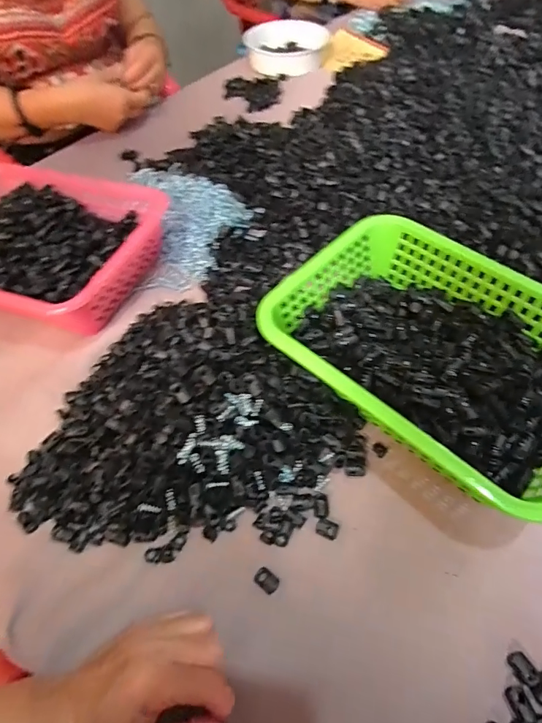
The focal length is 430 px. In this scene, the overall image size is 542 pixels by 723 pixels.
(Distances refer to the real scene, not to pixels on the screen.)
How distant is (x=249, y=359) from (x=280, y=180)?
0.32 metres

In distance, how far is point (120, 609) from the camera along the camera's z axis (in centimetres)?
34.7

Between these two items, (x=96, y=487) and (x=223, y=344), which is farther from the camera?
(x=223, y=344)

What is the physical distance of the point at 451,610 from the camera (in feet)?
1.10

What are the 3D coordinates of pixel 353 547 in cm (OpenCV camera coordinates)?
(6.9, 15.7, 36.2)

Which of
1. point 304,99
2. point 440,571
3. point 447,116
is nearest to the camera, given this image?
point 440,571

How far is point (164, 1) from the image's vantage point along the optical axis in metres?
1.64

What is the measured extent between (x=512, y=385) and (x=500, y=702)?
239mm

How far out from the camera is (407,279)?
0.51 meters

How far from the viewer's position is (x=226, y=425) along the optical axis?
1.243 ft

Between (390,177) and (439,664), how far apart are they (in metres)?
0.52

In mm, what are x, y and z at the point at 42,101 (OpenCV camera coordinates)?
(-372, -420, 705)

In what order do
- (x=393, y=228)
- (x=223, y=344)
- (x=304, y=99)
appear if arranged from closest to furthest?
(x=223, y=344), (x=393, y=228), (x=304, y=99)

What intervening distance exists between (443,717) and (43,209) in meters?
0.65

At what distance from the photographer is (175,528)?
0.38 meters

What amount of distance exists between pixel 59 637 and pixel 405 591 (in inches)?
10.95

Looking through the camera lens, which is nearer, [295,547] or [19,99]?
[295,547]

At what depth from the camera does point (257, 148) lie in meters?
0.73

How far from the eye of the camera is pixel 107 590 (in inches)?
14.07

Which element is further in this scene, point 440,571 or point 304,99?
point 304,99

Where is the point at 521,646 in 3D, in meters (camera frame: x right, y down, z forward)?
(0.187, 0.213, 0.319)

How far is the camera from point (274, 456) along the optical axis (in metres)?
0.39

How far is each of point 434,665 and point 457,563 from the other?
0.250 feet
